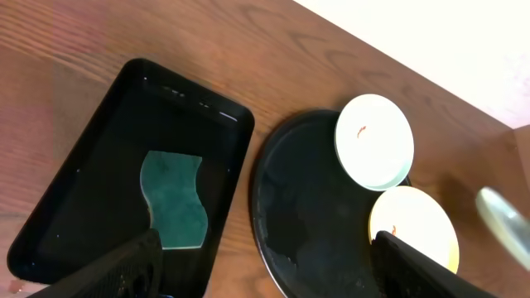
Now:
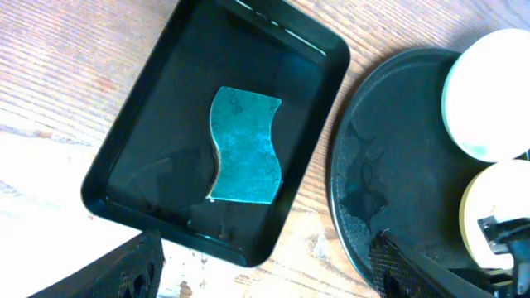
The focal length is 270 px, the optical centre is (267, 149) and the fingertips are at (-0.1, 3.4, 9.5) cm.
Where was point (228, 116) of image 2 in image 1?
[156, 175]
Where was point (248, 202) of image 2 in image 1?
[179, 248]
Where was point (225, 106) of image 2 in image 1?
[153, 167]
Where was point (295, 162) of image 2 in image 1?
[220, 208]
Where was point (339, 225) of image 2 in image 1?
[267, 263]
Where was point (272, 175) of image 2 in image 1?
[199, 221]
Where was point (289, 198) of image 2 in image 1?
[216, 240]
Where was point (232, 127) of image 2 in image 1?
[160, 184]
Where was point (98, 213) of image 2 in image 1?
[23, 277]
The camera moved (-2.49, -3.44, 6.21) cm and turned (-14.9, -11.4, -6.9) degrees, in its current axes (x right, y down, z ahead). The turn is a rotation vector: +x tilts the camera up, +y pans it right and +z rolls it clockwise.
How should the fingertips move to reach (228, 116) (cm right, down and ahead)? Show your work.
In image 1: (156, 175)
Lens distortion: small
With the camera's turn undone = (156, 175) rotated by (14.9, 11.4, 6.9) degrees = (216, 95)
Parallax in y = 95 - 116 = -21 px
Pixels from centre = 95 - 149 = -54 px
Depth = (focal length * move down - pixels from centre * move ahead) / parallax = (270 * (-3.44) - (-54) * 6.21) / (-21) = (-928.8 - (-335.34)) / (-21) = -593.46 / (-21) = 28.3 cm
Right of the camera = (x - centre x) * depth / focal length = (228 - 267) * 28.3 / 270 = -4.1 cm
Down from the camera = (y - centre y) * depth / focal length = (116 - 149) * 28.3 / 270 = -3.5 cm
From the fingertips = (right, down, depth) - fingertips = (-4.1, -3.5, 28.3) - (-0.1, 3.4, 9.5) = (-4.0, -6.9, 18.8) cm
Is that point where the fingertips would close? no
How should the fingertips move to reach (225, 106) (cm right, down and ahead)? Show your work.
In image 1: (153, 167)
Lens distortion: small
With the camera's turn undone = (153, 167) rotated by (14.9, 11.4, 6.9) degrees = (213, 87)
Parallax in y = 87 - 106 = -19 px
Pixels from centre = 87 - 149 = -62 px
Depth = (focal length * move down - pixels from centre * move ahead) / parallax = (270 * (-3.44) - (-62) * 6.21) / (-19) = (-928.8 - (-385.02)) / (-19) = -543.78 / (-19) = 28.6 cm
Right of the camera = (x - centre x) * depth / focal length = (225 - 267) * 28.6 / 270 = -4.4 cm
Down from the camera = (y - centre y) * depth / focal length = (106 - 149) * 28.6 / 270 = -4.6 cm
From the fingertips = (right, down, depth) - fingertips = (-4.4, -4.6, 28.6) - (-0.1, 3.4, 9.5) = (-4.3, -8.0, 19.1) cm
Is that point where the fingertips would close? no
